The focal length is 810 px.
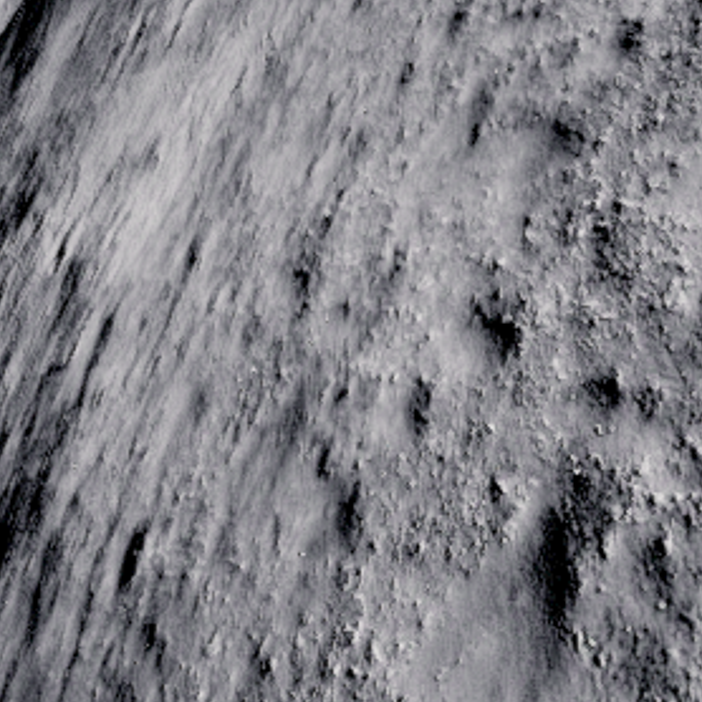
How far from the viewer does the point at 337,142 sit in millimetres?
11846

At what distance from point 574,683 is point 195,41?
21.8m

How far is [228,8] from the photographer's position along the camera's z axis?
21.8 m

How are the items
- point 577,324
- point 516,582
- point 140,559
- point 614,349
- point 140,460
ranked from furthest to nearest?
point 140,460 → point 140,559 → point 577,324 → point 614,349 → point 516,582

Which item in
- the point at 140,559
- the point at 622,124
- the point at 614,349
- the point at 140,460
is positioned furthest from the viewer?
the point at 140,460

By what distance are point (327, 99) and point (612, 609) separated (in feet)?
33.3

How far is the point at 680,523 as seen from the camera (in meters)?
4.75

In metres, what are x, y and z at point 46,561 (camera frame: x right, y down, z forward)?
(-4.44, 3.13, 12.32)

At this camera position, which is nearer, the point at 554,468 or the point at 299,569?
the point at 554,468

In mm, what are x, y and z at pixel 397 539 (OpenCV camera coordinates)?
(407, 1557, 6637)

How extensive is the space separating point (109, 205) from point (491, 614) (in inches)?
695

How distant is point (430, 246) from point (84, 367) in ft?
30.4

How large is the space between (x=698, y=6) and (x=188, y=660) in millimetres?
7834

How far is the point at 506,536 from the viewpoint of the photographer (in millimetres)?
5759

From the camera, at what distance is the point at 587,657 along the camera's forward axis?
15.7 feet

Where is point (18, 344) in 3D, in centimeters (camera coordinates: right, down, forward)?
(-805, -14, 2060)

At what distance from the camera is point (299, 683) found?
6.69m

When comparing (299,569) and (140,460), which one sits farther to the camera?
(140,460)

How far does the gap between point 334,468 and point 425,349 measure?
145 centimetres

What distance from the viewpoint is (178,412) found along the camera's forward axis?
11.3 metres

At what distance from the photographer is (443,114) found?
9.77m

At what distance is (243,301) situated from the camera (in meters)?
11.5

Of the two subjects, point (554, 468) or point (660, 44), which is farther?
point (660, 44)
